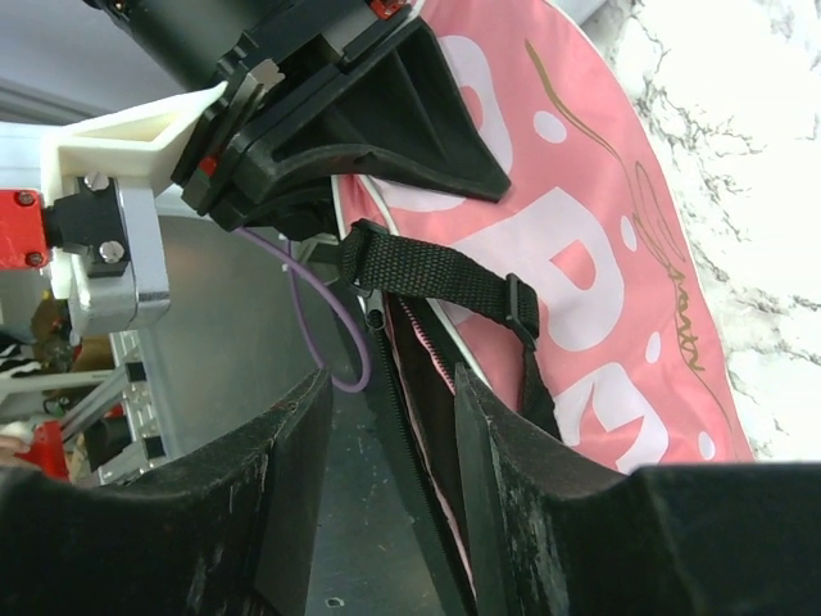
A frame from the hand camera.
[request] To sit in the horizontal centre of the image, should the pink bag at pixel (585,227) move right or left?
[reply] Left
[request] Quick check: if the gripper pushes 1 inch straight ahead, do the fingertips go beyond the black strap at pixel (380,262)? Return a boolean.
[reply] False
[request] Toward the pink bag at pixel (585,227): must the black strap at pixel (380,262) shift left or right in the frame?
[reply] Right
